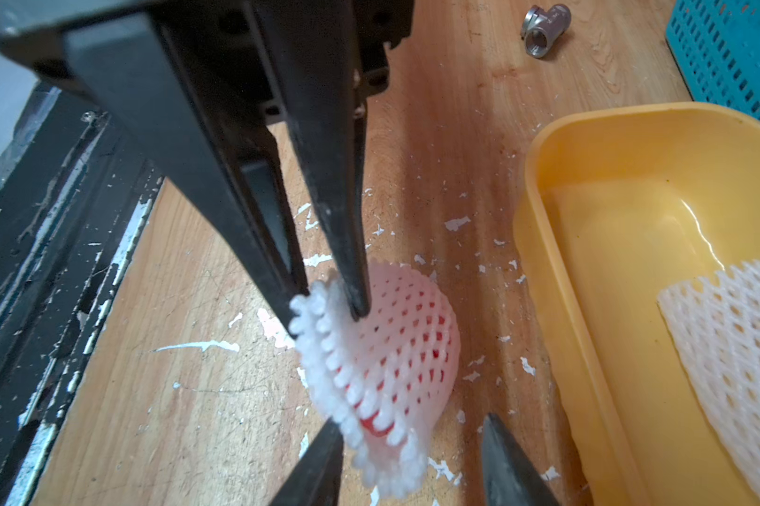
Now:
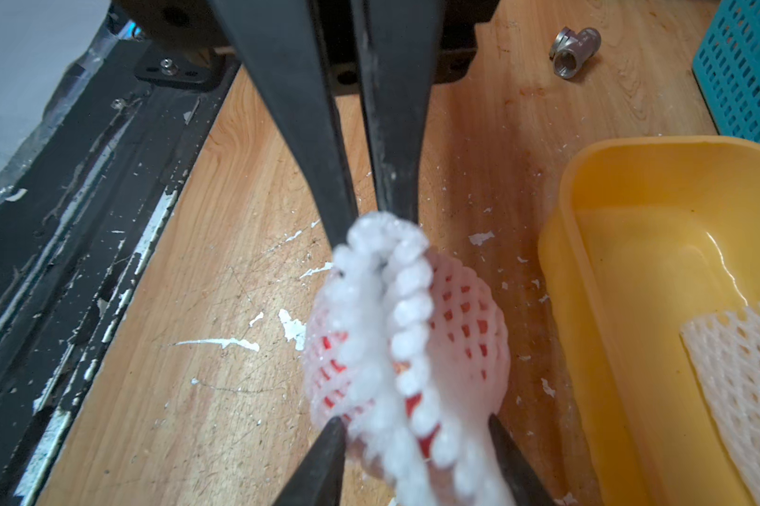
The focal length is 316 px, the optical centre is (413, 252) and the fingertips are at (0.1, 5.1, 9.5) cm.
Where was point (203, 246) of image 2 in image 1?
[179, 252]
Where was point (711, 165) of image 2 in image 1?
[679, 132]
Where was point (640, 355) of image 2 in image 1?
[618, 327]
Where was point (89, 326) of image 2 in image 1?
[70, 339]
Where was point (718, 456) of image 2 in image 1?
[699, 421]
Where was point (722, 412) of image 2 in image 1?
[698, 376]
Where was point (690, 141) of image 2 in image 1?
[655, 109]
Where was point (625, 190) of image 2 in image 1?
[595, 164]
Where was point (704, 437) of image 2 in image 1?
[683, 403]
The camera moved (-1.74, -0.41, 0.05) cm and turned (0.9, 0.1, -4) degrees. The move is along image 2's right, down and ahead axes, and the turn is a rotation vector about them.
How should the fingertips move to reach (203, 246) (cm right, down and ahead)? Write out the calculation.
In image 1: (179, 252)
Lens distortion: small
With the camera's turn undone = (179, 252) rotated by (-0.9, -0.1, 4) degrees = (179, 241)
Disparity in x = 179 - 203 = -24 px
Pixels from centre = 179 - 413 = -234 px
Depth = (focal length * move right - pixels from centre * move ahead) / disparity = (316 * (-1.74) - (-234) * 0.05) / (-24) = (-549.84 - (-11.7)) / (-24) = -538.14 / (-24) = 22.4 cm
Right of the camera = (x - centre x) * depth / focal length = (203 - 413) * 22.4 / 316 = -14.9 cm
Down from the camera = (y - centre y) * depth / focal length = (246 - 252) * 22.4 / 316 = -0.4 cm
From the fingertips = (right, down, depth) - fingertips = (-14.9, -0.4, 22.4) - (0.1, 5.1, 9.5) = (-15.0, -5.5, 12.9) cm
Between the fingers? no
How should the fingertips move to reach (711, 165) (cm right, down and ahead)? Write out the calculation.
In image 1: (679, 132)
Lens distortion: small
With the camera's turn undone = (679, 132) rotated by (-0.9, -0.1, 4) degrees = (684, 156)
Disparity in x = 684 - 711 = -27 px
Pixels from centre = 684 - 413 = 271 px
Depth = (focal length * move right - pixels from centre * move ahead) / disparity = (316 * (-1.74) - 271 * 0.05) / (-27) = (-549.84 - 13.55) / (-27) = -563.39 / (-27) = 20.9 cm
Right of the camera ≈ 19.8 cm
Down from the camera ≈ -5.4 cm
From the fingertips = (right, down, depth) - fingertips = (19.8, -5.4, 20.9) - (0.1, 5.1, 9.5) = (19.7, -10.5, 11.4) cm
Between the fingers? no
